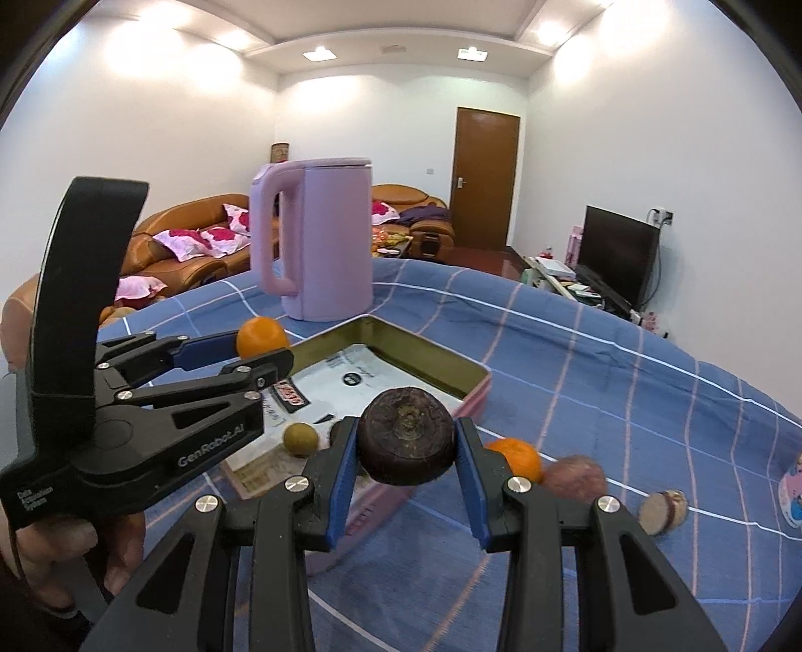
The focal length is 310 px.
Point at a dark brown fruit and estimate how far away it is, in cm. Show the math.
Position in the image: (407, 434)
Opposite edges: (406, 387), (406, 486)
Apparent span = 486 − 387 = 99 px
Physical span ≈ 3.7 cm
Depth = focal length × physical span / apparent span = 310 × 3.7 / 99 = 11.6 cm
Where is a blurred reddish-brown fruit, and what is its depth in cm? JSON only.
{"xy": [576, 476], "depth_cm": 15.4}
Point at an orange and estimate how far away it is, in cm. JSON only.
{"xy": [261, 336], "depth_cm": 17.3}
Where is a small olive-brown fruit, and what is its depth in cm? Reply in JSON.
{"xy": [300, 439], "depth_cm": 19.6}
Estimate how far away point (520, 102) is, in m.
3.001
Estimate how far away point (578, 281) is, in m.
1.733
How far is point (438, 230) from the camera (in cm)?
306.5
